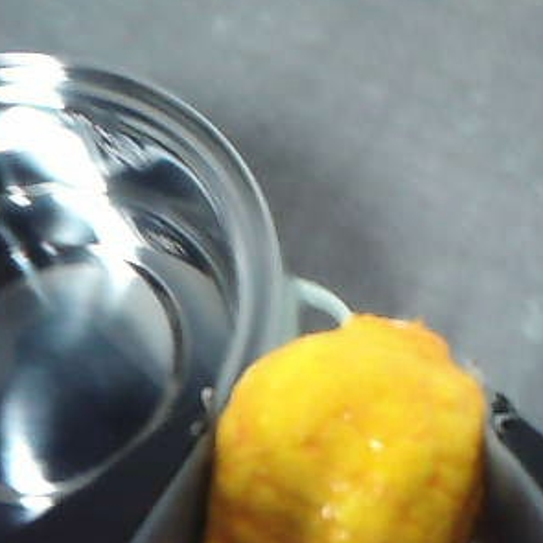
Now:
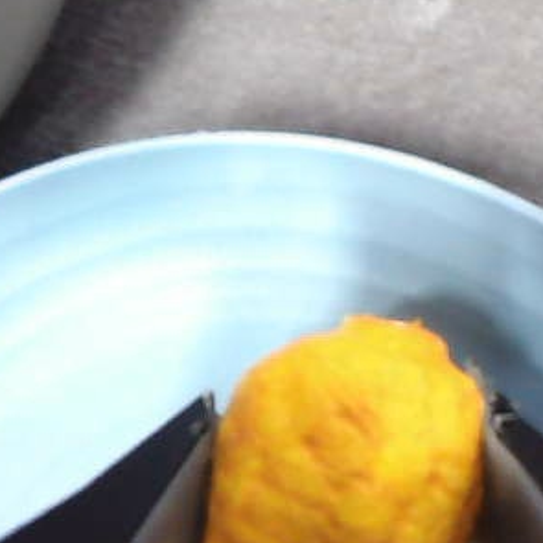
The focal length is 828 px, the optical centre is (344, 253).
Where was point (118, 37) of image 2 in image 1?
hidden
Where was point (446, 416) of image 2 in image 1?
moved
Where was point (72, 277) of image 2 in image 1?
out of view
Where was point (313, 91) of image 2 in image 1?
hidden
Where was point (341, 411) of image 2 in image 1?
moved
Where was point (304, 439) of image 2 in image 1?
moved
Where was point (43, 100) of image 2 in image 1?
hidden
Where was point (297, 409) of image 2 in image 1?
moved
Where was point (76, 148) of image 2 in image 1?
hidden
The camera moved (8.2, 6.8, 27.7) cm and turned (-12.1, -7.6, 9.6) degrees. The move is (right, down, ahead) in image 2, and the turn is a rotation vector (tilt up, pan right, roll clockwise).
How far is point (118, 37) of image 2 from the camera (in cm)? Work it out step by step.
Same point in image 1: hidden, so can't triangulate
Estimated depth ≈ 17.2 cm
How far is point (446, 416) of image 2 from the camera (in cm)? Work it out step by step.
Same point in image 1: it moved, so can't triangulate
Estimated depth ≈ 11.0 cm
